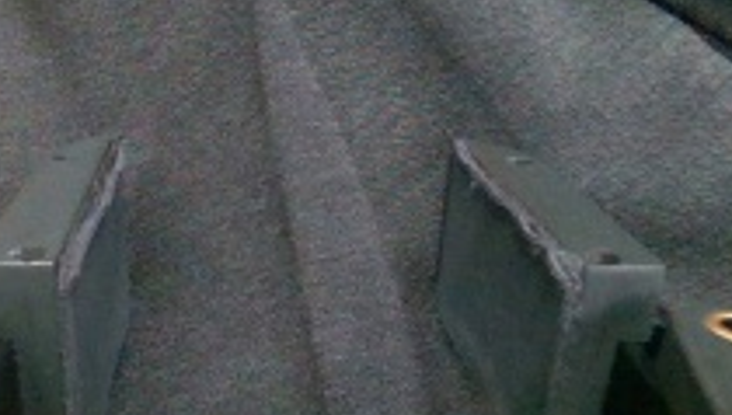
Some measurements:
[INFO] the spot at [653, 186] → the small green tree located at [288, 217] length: no small green tree in view
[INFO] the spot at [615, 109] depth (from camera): 13.1 centimetres
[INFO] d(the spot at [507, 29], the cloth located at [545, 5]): 1.0 centimetres
